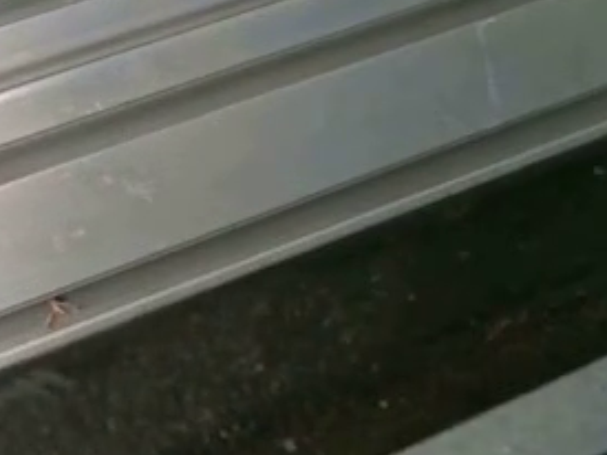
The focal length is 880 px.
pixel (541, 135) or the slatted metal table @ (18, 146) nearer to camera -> slatted metal table @ (18, 146)
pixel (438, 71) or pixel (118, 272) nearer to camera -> pixel (118, 272)
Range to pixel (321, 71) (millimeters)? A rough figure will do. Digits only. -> 248
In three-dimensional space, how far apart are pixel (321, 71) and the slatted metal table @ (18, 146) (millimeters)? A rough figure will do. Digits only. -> 86
